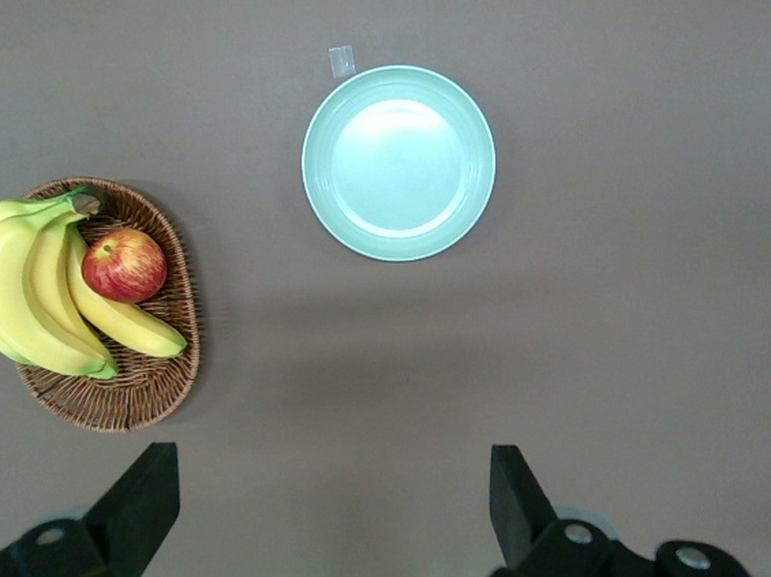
Q1. Which vertical line of a 3x3 composition grid lies closer to the red-yellow apple: right or left?
A1. left

Q2. Left or right: which direction should I push the red-yellow apple to close its gap with the photo's centre line?
A2. right

